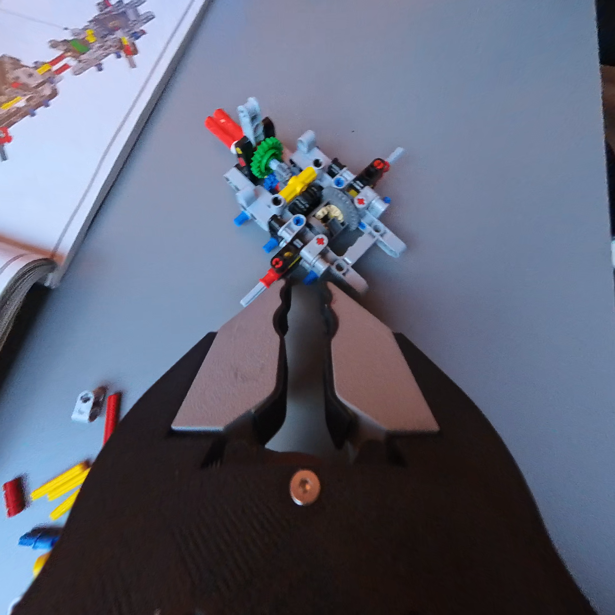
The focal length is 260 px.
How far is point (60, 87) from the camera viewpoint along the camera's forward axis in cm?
16.6

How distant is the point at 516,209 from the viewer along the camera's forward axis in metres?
0.176

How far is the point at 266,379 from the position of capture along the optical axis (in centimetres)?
7.6

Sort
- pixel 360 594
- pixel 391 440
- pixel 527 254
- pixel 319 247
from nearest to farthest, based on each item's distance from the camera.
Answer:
pixel 360 594 → pixel 391 440 → pixel 319 247 → pixel 527 254

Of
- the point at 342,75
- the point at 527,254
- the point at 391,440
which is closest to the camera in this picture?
the point at 391,440

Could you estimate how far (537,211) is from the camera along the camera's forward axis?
0.177m

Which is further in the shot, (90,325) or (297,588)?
(90,325)

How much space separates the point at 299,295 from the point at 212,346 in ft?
0.243

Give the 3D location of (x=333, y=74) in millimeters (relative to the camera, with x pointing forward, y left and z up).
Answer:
(189, -19, 171)

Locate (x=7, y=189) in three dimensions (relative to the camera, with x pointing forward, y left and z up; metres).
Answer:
(0.150, 0.174, 0.068)

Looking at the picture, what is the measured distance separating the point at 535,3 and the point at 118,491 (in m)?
0.410

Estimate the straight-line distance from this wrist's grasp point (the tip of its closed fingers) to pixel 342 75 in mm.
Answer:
162

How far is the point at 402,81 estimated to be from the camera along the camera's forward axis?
19.2cm

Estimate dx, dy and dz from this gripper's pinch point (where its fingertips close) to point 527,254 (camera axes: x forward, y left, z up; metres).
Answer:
(0.017, -0.145, 0.020)

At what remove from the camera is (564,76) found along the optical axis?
0.204 m

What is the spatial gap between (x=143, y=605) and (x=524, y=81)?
1.092ft

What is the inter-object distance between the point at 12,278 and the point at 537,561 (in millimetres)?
204

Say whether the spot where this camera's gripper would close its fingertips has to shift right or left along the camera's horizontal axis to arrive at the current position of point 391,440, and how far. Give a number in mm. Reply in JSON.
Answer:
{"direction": "right", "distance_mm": 21}

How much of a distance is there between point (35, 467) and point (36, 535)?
29 mm

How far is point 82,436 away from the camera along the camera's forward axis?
13.1cm

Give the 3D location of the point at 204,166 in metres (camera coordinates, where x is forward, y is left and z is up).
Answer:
(0.167, 0.066, 0.091)

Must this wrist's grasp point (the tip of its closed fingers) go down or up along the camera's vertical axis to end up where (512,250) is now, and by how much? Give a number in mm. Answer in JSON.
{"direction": "up", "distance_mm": 23}

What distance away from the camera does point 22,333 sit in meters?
0.139

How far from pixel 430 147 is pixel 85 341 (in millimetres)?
249

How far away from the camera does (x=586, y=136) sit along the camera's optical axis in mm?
193

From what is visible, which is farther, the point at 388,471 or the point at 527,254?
the point at 527,254

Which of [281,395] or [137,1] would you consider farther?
[137,1]
